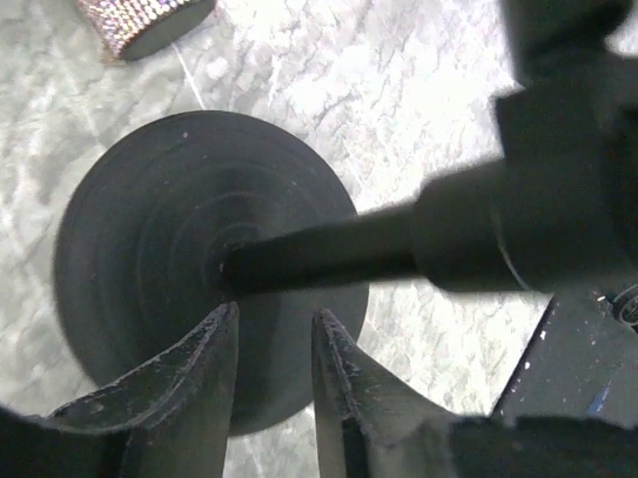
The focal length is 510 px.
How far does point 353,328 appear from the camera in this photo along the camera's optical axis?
0.20 m

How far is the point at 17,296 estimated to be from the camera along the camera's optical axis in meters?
0.15

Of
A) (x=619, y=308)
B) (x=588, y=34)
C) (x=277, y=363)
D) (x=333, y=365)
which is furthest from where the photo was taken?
(x=619, y=308)

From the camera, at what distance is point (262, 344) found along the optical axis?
0.588 ft

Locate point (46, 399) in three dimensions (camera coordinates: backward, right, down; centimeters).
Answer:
(-15.2, -8.5, 5.0)

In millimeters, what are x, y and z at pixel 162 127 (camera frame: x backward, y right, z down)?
(-166, -52, -37)

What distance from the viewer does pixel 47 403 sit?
0.15 m

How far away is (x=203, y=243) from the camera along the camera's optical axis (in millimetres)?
166

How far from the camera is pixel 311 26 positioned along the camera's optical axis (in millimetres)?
218

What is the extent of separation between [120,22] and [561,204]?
0.14m

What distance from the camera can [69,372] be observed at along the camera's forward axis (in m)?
0.16

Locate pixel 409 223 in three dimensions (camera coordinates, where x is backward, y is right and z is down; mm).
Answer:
(-90, 16, -3)

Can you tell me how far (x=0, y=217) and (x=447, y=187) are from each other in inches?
5.39

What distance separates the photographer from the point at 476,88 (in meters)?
0.27

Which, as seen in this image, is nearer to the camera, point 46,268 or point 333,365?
point 333,365

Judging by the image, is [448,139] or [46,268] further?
[448,139]

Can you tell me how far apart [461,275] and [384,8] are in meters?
0.20

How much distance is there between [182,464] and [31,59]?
0.14 metres

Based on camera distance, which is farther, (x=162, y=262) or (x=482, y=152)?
(x=482, y=152)

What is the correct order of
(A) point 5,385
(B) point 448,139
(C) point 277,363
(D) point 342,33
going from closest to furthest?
(A) point 5,385, (C) point 277,363, (D) point 342,33, (B) point 448,139

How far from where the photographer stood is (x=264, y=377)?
18.0cm

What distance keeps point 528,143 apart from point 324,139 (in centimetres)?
15.7

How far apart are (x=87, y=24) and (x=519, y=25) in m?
0.15
